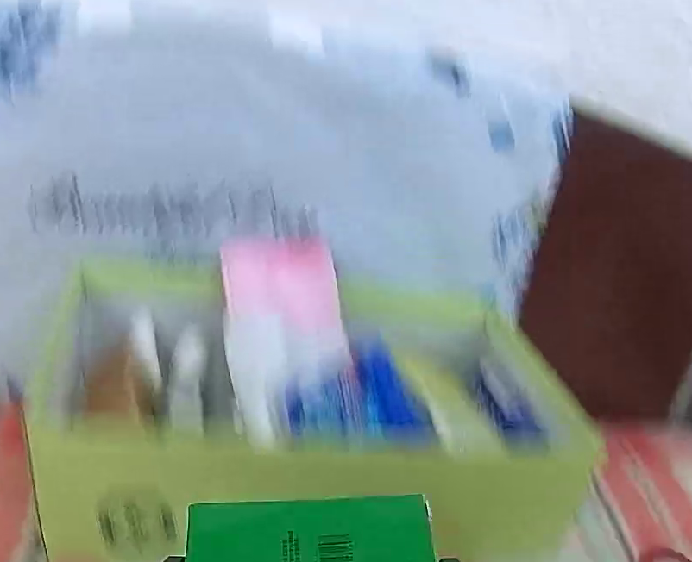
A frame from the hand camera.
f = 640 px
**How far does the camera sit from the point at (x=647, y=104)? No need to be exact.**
Approximately 17 in

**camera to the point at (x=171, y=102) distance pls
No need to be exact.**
Approximately 14 in

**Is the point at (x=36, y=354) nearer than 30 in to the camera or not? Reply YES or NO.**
YES

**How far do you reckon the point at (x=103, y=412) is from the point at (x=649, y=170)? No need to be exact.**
Approximately 16 in

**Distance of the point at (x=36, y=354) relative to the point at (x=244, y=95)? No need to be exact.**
Approximately 8 in

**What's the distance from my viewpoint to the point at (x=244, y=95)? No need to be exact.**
Approximately 14 in

